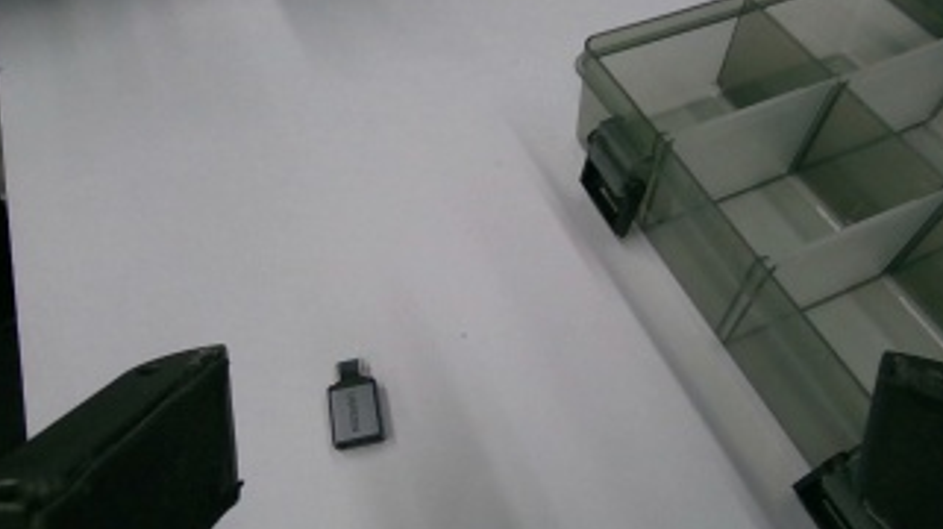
How far does the small dark adapter at (359, 430) lie from the point of view of this shot? Tell me briefly.
Answer:
The depth is 180 millimetres.
To pick up the small dark adapter at (359, 430), how wide is it across? Tell me briefly.
Answer:
I'd put it at 13 millimetres.
